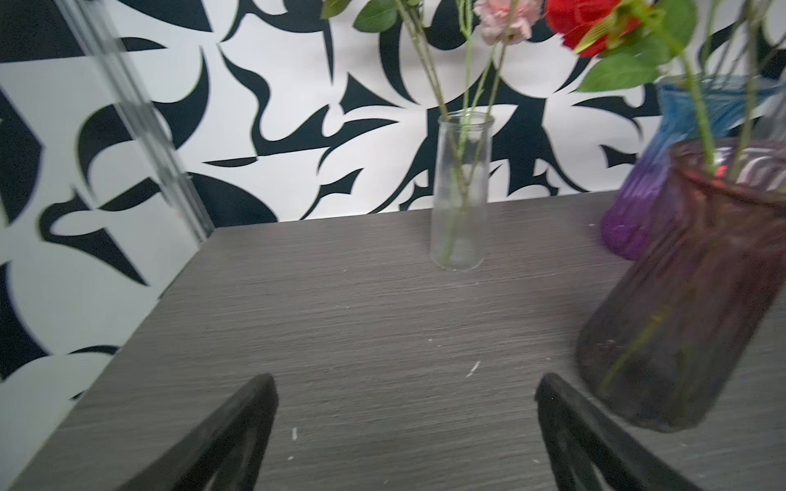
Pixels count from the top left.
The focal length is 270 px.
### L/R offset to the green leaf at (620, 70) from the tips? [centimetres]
17.9 right

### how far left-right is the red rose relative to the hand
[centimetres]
16.3 right

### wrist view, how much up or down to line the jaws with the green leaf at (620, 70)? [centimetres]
10.0 up

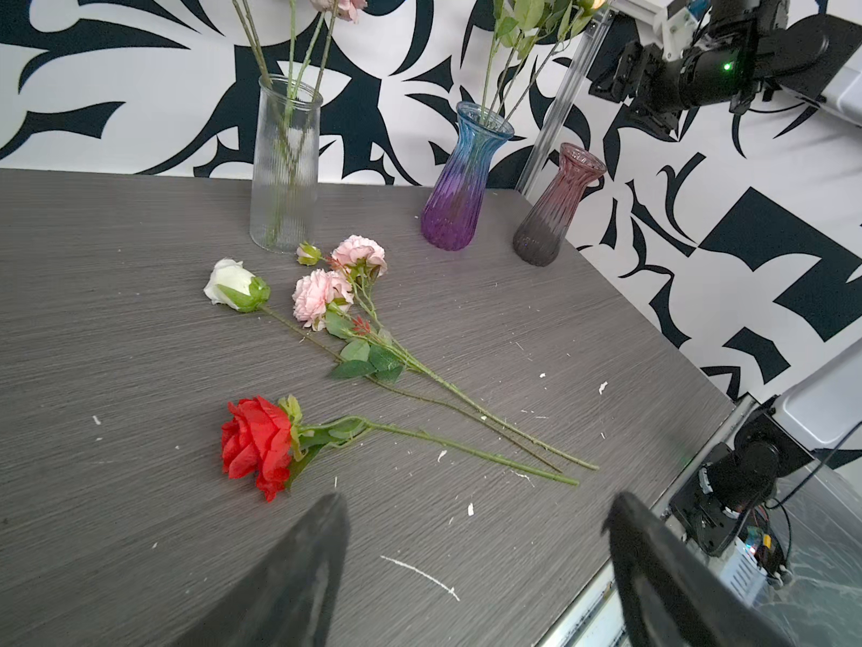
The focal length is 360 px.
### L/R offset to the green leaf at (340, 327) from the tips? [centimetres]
16.3 left

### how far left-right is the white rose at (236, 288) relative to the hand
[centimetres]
26.5 left

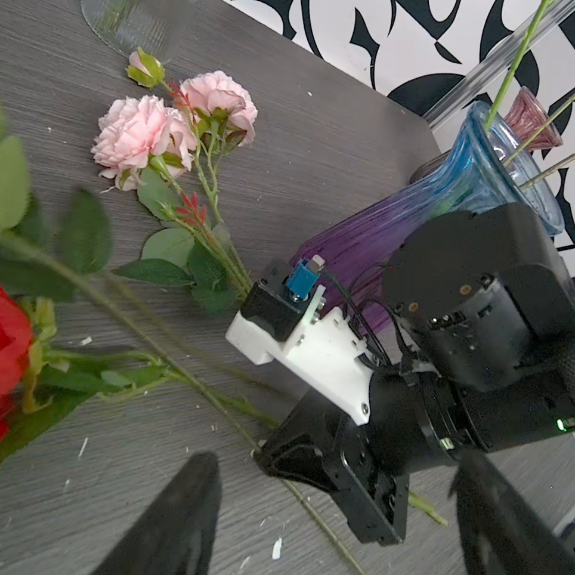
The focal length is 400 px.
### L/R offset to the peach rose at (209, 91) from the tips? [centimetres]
10.9 left

